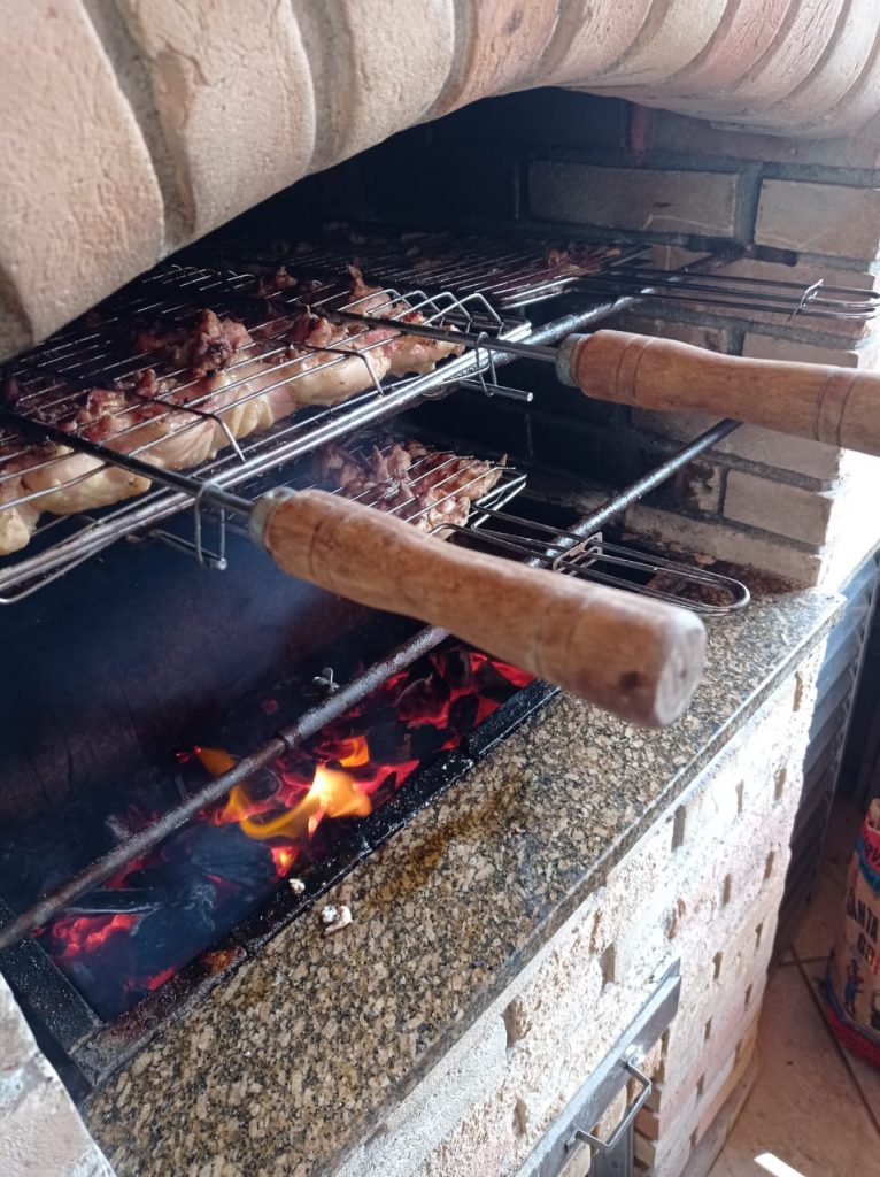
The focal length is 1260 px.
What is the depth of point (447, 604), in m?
0.646
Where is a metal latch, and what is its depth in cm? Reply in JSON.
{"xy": [626, 1115], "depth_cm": 119.4}
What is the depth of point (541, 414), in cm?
126.8
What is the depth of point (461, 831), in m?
0.928
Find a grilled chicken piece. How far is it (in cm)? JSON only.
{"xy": [409, 482], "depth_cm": 103.2}
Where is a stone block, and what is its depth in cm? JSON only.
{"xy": [634, 199], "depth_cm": 113.2}
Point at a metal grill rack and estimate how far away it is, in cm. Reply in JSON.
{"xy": [446, 260], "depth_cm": 116.0}
